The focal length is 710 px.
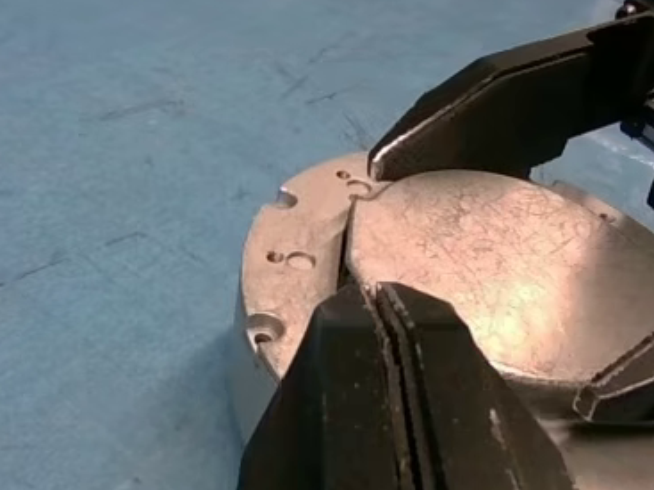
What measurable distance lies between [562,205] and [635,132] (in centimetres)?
4.4

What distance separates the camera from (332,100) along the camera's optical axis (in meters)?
0.258

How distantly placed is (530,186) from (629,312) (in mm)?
33

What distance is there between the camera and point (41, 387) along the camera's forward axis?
13.4 cm

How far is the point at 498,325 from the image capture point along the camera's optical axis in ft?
0.372

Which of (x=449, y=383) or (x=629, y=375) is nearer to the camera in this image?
(x=449, y=383)

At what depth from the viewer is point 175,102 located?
232 mm

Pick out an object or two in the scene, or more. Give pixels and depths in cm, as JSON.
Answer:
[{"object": "round silver motor housing", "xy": [296, 250], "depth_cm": 12.2}]

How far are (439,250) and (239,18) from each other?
212 mm

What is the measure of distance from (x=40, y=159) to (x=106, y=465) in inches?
3.92

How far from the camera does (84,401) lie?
134mm

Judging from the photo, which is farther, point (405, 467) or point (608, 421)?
point (608, 421)

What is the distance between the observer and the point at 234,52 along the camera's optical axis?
27.1 cm

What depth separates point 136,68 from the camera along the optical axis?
0.245 m

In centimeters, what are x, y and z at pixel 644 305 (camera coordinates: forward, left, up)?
(12.0, -5.4, -1.0)

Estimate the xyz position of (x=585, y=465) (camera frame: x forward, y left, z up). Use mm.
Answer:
(105, -39, -33)

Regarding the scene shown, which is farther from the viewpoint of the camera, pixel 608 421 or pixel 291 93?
pixel 291 93

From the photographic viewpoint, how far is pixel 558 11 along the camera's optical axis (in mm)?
403
